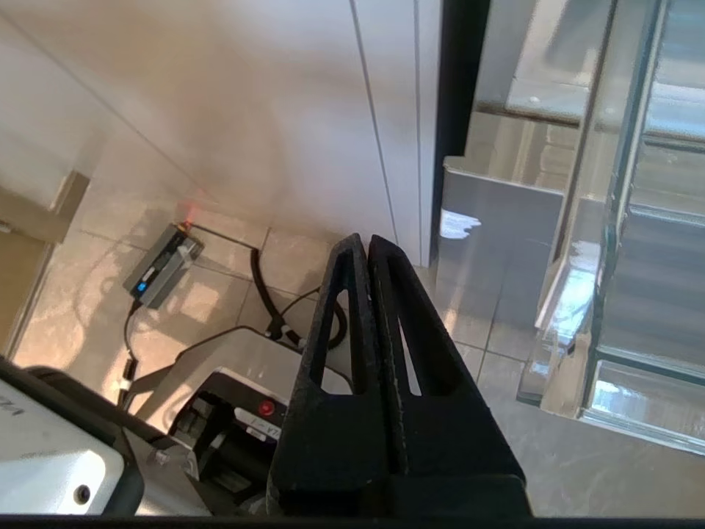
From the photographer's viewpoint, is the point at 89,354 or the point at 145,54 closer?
the point at 145,54

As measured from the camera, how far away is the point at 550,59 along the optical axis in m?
0.33

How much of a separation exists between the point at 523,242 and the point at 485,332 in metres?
0.62

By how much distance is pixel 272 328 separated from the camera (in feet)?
3.78

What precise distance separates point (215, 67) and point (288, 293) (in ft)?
2.42

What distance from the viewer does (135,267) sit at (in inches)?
47.37

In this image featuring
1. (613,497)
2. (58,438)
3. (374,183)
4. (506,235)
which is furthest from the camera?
(613,497)

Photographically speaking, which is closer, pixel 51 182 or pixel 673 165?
pixel 673 165

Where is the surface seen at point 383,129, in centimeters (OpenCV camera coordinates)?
(3.3, -14.9, 52.5)

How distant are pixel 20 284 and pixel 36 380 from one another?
1075 millimetres

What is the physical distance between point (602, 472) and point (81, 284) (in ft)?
4.41

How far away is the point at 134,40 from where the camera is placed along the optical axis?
0.48 m

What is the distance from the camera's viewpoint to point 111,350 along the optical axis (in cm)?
121.7

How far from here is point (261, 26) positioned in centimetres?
40.6

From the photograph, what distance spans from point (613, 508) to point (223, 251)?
3.397 feet

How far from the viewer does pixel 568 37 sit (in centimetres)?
30.6

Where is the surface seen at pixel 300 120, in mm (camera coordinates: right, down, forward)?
(-62, -171, 556)

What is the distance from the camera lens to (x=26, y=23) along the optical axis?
51.6 centimetres

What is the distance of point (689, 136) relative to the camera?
35.3 cm

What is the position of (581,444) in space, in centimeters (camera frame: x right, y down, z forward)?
(47.3, 37.4, 99.8)

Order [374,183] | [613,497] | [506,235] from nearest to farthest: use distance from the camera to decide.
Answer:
[506,235], [374,183], [613,497]

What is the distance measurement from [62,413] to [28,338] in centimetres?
118.2

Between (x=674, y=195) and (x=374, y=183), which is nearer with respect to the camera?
(x=674, y=195)
